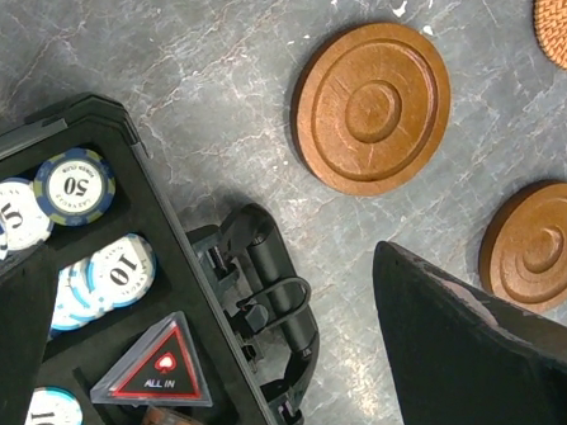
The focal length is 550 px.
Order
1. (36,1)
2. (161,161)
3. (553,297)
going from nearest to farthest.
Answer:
1. (36,1)
2. (161,161)
3. (553,297)

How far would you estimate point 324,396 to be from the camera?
1.408 ft

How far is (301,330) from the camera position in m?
0.37

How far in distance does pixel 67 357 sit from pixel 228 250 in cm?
10.2

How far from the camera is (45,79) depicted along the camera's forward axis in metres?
0.28

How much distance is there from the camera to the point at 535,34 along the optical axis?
39.1cm

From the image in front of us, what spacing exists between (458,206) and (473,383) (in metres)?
0.34

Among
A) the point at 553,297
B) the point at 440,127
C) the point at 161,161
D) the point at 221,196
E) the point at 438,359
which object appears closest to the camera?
the point at 438,359

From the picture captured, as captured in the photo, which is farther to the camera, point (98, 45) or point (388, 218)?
point (388, 218)

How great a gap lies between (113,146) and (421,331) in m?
0.18

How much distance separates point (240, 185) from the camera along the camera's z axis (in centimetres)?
34.1

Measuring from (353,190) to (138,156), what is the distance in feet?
0.51

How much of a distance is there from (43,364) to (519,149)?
353mm

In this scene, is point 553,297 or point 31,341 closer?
point 31,341

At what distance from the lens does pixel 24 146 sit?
236 mm

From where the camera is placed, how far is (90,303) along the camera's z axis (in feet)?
0.92

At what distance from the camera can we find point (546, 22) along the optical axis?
1.268ft

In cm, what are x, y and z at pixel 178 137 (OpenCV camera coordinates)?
(-6.2, -4.4, 31.5)

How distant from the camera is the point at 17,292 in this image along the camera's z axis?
115mm

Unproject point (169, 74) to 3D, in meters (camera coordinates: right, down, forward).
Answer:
(-0.065, -0.078, 0.301)

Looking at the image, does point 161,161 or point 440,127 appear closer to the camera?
point 161,161

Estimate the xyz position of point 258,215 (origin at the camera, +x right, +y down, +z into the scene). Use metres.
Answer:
(-0.016, 0.001, 0.334)

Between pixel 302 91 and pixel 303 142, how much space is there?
3.1 cm
